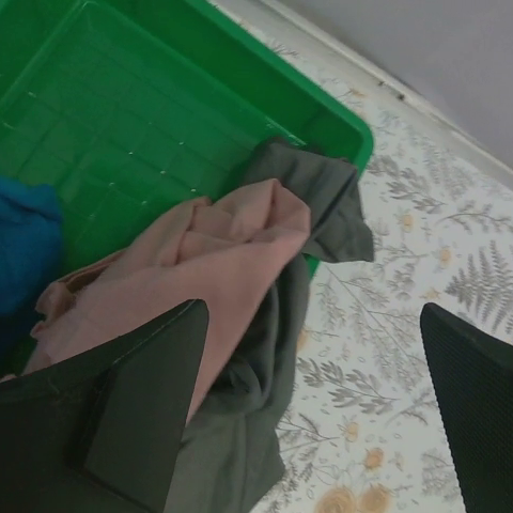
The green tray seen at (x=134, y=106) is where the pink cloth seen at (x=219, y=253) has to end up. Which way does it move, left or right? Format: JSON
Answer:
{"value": "left"}
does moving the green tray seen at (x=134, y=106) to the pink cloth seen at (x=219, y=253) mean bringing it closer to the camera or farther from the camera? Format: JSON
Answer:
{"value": "closer"}
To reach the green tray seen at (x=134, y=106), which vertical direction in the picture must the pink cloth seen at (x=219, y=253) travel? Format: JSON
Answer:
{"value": "up"}
